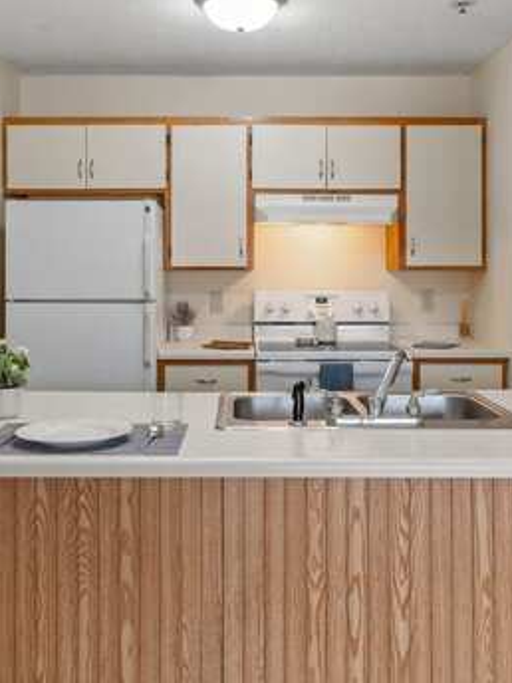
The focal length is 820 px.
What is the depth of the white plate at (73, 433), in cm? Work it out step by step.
Edge pixels: (13, 434), (131, 434)
Real span ≈ 26.7 cm
Span in the image = 131 − 13 = 118 px
Distance = focal length × real span ÷ span in the image = 820 × 26.7 ÷ 118 = 185.5 cm
